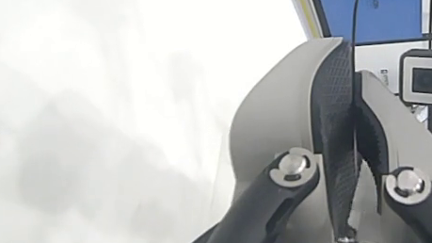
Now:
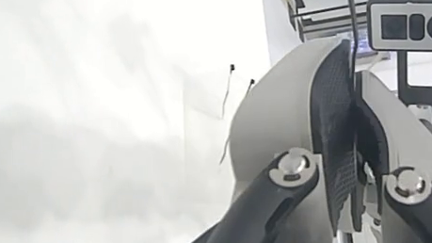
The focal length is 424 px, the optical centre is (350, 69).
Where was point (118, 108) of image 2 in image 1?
[161, 138]
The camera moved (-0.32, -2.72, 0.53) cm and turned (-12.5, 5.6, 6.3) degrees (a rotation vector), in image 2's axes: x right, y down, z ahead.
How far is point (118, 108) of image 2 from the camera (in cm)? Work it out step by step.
In image 1: (161, 138)
Lens distortion: small
With the camera's turn undone = (161, 138) rotated by (12.5, -5.6, -6.3) degrees = (117, 69)
Shift in y = 69 − 108 = -39 px
Pixels from centre = 69 − 69 = 0 px
Depth = (focal length × move down − pixels from centre × move ahead) ÷ shift = (424 × (-2.72) − 0 × 0.53) ÷ (-39) = (-1153.28 − 0) ÷ (-39) = -1153.28 ÷ (-39) = 29.6 cm
